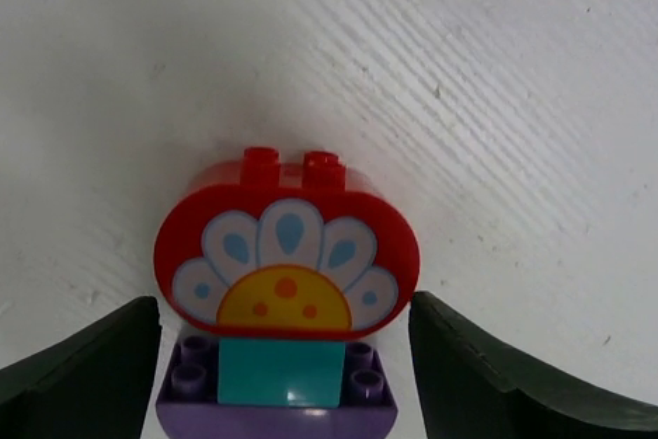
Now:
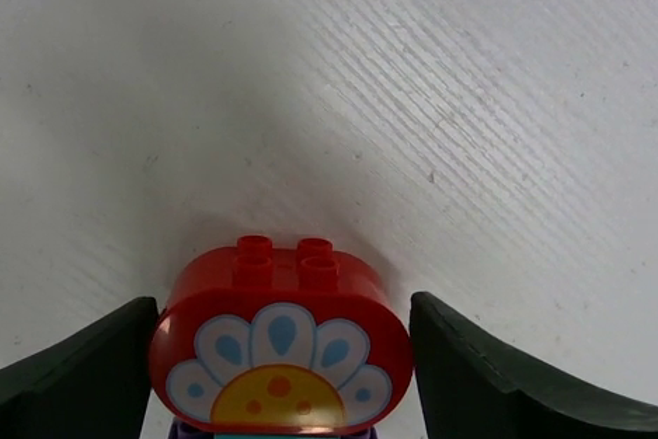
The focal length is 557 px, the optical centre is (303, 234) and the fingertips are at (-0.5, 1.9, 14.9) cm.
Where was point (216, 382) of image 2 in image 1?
[223, 282]
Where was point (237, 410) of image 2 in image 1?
[244, 312]
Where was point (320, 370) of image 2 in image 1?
[327, 271]
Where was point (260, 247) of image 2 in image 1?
[265, 156]
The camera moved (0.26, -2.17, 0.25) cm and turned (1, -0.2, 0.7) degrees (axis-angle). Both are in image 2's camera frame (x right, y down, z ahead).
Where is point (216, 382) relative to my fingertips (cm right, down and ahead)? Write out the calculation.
In image 1: (223, 282)
Lens distortion: small
Without the rotation = (223, 282) rotated by (-1, 0.2, -0.7) degrees = (226, 293)
Disparity in y = 293 - 382 = -89 px
Pixels from centre = 293 - 234 = 59 px
Depth = (focal length · move down - pixels from centre · move ahead) / disparity = (557 · (-2.17) - 59 · 0.25) / (-89) = (-1208.69 - 14.75) / (-89) = -1223.44 / (-89) = 13.7 cm
Right of the camera = (x - centre x) · depth / focal length = (216 - 303) · 13.7 / 557 = -2.1 cm
Down from the camera = (y - centre y) · depth / focal length = (382 - 234) · 13.7 / 557 = 3.6 cm
Offset = (right, down, depth) - fingertips = (-2.1, 3.6, 13.7) - (-0.5, 1.9, 14.9) = (-1.6, 1.7, -1.2) cm
Between the fingers? yes
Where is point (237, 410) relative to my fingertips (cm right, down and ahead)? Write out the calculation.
In image 1: (244, 312)
Lens distortion: small
Without the rotation = (244, 312) rotated by (-1, 0.2, -0.7) degrees = (247, 323)
Disparity in y = 323 - 410 = -87 px
Pixels from centre = 323 - 234 = 89 px
Depth = (focal length · move down - pixels from centre · move ahead) / disparity = (557 · (-2.17) - 89 · 0.25) / (-87) = (-1208.69 - 22.25) / (-87) = -1230.94 / (-87) = 14.1 cm
Right of the camera = (x - centre x) · depth / focal length = (237 - 303) · 14.1 / 557 = -1.7 cm
Down from the camera = (y - centre y) · depth / focal length = (410 - 234) · 14.1 / 557 = 4.5 cm
Offset = (right, down, depth) - fingertips = (-1.7, 4.5, 14.1) - (-0.5, 1.9, 14.9) = (-1.2, 2.6, -0.8) cm
Between the fingers? maybe
